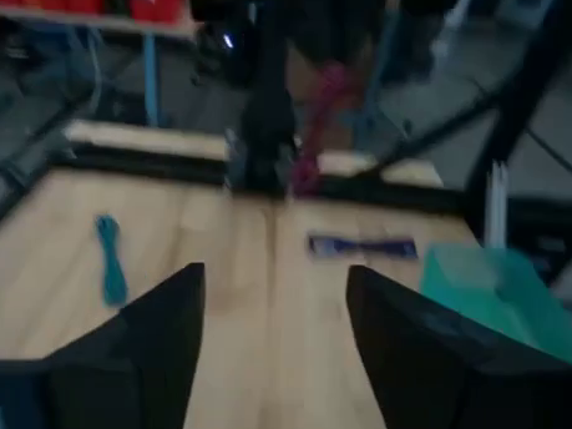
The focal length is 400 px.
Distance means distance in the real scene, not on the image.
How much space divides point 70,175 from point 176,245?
0.841ft

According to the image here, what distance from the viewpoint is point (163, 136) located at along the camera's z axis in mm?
797

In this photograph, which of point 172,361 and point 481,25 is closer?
point 172,361

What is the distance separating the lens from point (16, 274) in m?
0.466

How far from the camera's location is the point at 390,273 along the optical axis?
582 millimetres

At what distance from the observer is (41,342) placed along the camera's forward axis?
400mm

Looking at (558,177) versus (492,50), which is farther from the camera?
(492,50)

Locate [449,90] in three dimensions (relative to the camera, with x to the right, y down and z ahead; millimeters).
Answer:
(1566, -1201, 4070)

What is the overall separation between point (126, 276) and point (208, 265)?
0.107 m

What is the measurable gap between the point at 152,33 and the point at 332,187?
63.22 inches

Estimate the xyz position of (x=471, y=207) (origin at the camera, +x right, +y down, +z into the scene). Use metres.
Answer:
(0.311, -0.011, 0.712)

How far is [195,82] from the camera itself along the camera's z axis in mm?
3366

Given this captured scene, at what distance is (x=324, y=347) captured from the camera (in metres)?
0.462

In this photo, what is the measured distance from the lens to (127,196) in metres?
0.632

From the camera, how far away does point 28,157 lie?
221.1 cm

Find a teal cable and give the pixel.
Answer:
(109,256)

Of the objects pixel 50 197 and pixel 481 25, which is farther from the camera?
pixel 481 25

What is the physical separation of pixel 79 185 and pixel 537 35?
701 millimetres
